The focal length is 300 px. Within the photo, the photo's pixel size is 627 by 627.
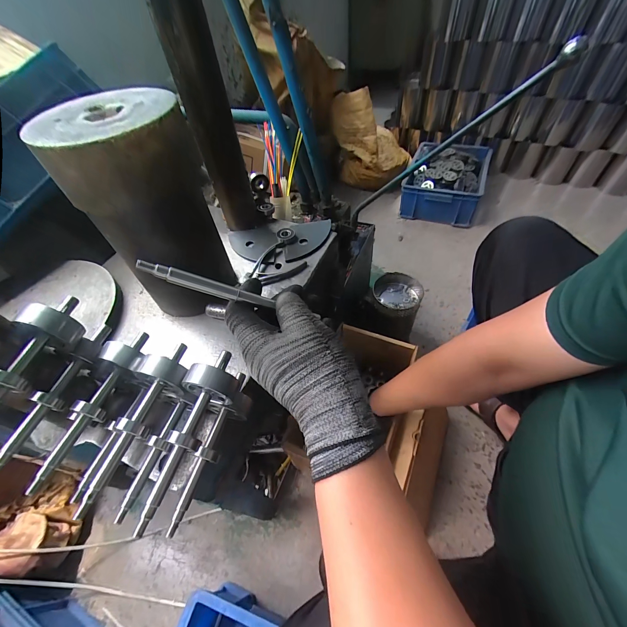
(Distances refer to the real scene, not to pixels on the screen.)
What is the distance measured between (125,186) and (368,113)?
115.5 centimetres

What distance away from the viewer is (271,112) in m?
0.581

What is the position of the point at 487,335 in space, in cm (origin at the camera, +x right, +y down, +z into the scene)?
(21.4, 2.7, 36.7)

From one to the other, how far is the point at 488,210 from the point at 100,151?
5.193 feet

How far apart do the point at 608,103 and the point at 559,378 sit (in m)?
1.517

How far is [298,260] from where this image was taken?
0.514 m

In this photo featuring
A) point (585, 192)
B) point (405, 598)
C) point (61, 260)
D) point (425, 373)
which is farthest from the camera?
point (585, 192)

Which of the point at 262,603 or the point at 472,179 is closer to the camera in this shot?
the point at 262,603

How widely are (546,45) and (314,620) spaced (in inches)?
72.61

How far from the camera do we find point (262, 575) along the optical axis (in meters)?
0.611

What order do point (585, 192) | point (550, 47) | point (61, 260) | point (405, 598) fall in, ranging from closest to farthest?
point (405, 598), point (61, 260), point (550, 47), point (585, 192)

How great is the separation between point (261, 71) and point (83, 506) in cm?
65.3

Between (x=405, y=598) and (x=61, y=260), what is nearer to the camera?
(x=405, y=598)

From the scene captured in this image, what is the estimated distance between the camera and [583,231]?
1.410m

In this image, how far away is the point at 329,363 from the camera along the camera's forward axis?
208 millimetres

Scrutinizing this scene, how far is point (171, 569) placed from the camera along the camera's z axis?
0.630 m

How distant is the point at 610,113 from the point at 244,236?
159.1 cm

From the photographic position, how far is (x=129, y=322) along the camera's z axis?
46.5cm

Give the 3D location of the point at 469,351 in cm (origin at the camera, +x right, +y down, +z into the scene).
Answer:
(20.2, 4.9, 38.6)

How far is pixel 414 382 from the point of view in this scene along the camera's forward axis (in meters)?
0.466

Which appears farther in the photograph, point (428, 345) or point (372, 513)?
point (428, 345)

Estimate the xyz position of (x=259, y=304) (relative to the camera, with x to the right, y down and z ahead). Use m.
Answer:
(-0.049, -0.008, 0.269)

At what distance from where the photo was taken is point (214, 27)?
1104 mm
